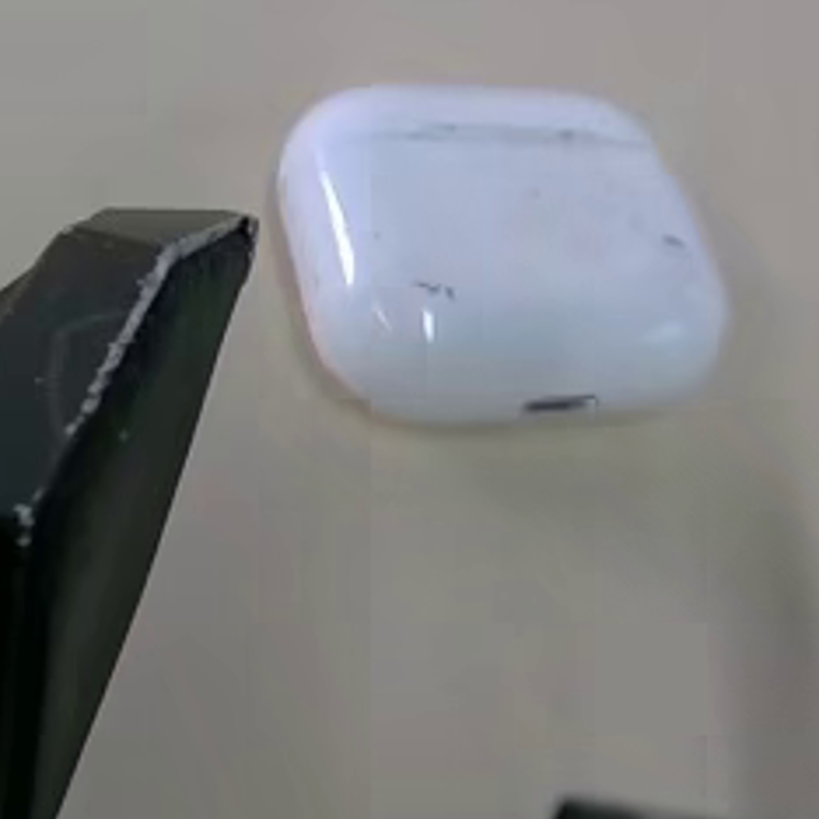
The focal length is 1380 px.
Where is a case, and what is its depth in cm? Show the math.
Location: (502, 257)
Edges: (288, 255), (712, 255)
Span in the image = 712 − 288 = 424 px
Real span ≈ 4.8 cm
Distance from the camera = focal length × real span / span in the image = 1380 × 4.8 / 424 = 15.6 cm
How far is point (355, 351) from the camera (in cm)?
14.4
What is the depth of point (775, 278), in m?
0.173
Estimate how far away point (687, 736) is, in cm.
13.4
